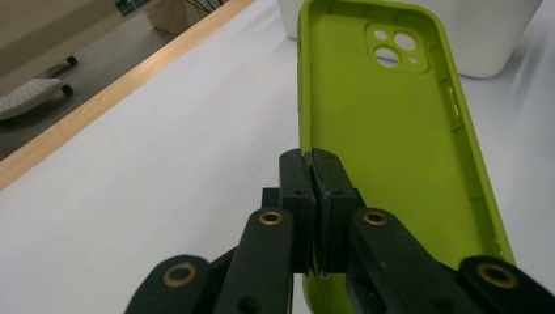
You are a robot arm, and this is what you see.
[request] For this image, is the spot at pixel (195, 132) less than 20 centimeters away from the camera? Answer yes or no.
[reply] No
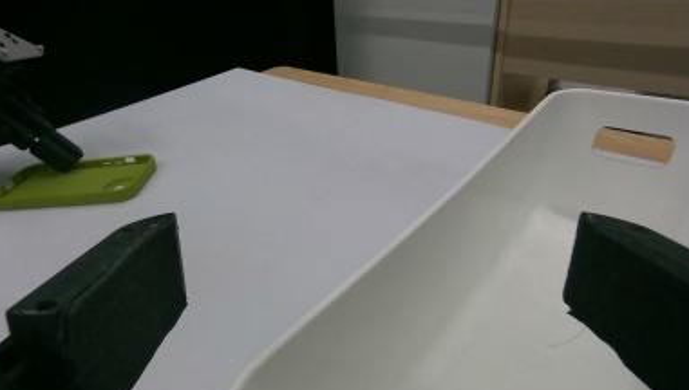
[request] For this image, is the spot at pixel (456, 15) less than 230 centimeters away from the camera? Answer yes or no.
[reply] Yes
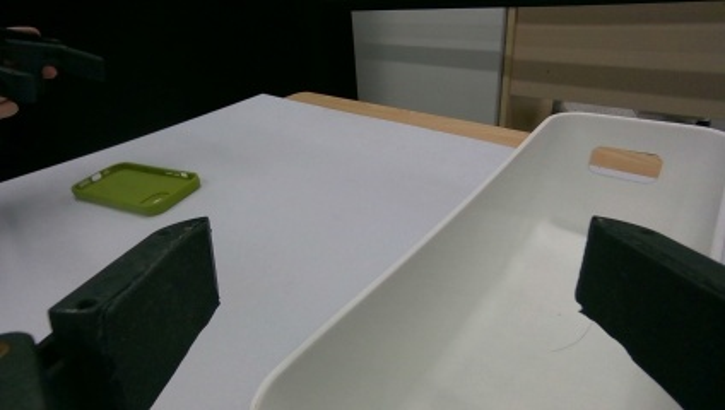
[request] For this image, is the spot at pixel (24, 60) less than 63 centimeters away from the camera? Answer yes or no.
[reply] Yes
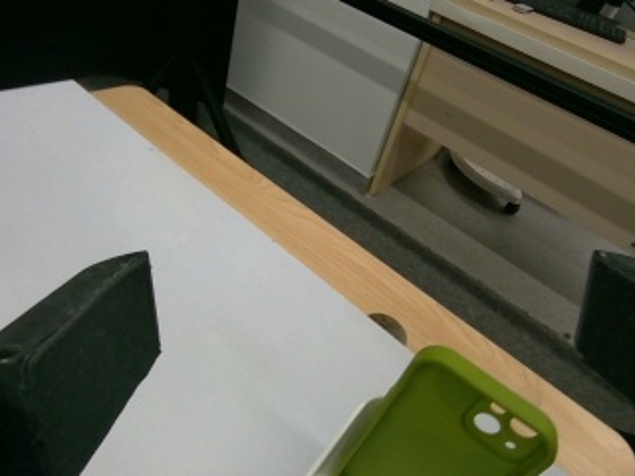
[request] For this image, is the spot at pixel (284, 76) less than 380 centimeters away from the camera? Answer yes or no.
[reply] Yes
